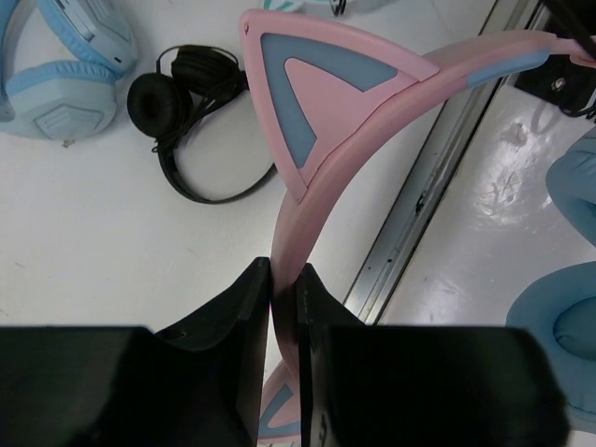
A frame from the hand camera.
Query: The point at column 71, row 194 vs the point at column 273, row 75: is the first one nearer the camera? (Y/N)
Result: N
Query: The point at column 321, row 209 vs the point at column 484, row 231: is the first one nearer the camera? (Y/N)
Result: Y
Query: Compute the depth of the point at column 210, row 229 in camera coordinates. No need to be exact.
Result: 426 millimeters
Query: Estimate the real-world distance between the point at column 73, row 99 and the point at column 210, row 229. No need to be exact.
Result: 189 millimeters
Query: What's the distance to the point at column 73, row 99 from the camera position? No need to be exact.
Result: 360 millimeters
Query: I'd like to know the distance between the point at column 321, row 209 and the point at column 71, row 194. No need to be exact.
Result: 445 millimeters
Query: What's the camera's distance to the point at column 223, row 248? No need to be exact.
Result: 424 millimeters
